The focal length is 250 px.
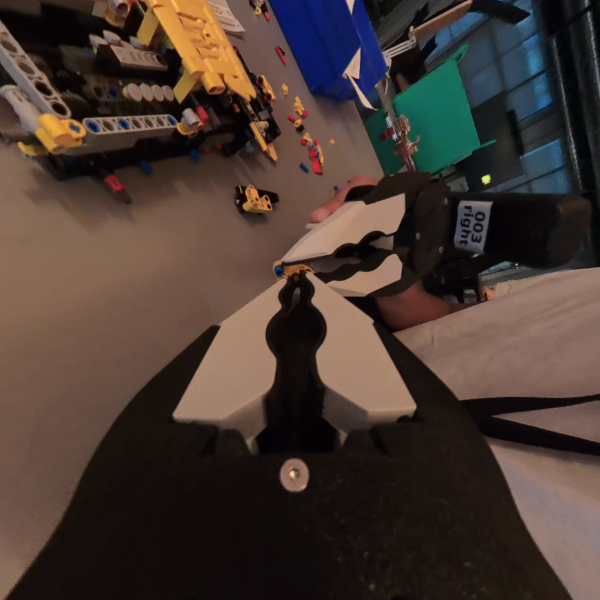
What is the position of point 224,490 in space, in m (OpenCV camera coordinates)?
(-0.014, 0.036, 0.047)

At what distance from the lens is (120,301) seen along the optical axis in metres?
0.145

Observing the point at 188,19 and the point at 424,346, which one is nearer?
the point at 188,19

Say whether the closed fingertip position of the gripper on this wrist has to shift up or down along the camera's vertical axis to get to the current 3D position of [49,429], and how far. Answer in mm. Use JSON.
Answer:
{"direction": "down", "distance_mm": 72}

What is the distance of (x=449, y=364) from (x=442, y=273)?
3.571m

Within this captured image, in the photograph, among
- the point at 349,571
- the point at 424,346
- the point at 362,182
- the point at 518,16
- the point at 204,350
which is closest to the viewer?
the point at 349,571

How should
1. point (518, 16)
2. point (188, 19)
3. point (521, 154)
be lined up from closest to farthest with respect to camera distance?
point (188, 19), point (518, 16), point (521, 154)

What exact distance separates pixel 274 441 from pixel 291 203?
253 millimetres

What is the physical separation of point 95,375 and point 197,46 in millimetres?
198

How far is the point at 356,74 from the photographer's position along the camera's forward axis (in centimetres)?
52.8

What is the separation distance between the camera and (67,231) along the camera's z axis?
0.441 feet

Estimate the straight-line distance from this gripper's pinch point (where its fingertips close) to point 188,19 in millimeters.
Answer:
171

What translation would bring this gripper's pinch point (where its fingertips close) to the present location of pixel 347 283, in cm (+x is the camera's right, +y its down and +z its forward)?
(3.2, 0.3, 1.9)

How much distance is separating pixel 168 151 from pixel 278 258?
127 mm

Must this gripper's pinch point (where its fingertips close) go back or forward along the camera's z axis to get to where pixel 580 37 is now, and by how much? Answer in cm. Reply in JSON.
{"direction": "forward", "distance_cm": 342.4}

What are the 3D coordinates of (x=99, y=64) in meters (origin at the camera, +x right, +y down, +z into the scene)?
(-0.104, -0.122, 0.130)

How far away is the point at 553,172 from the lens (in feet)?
15.214

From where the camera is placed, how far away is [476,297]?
3280 mm

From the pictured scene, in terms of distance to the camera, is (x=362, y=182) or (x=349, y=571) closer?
(x=349, y=571)

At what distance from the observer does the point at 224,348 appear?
8.4cm

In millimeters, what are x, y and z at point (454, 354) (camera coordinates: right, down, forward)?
(185, 66, 301)

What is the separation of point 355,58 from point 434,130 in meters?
0.858

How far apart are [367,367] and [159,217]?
6.78 inches

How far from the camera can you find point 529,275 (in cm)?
452.9

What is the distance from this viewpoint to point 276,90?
1.145 ft

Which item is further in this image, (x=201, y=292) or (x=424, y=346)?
(x=424, y=346)

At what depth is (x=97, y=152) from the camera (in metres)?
0.135
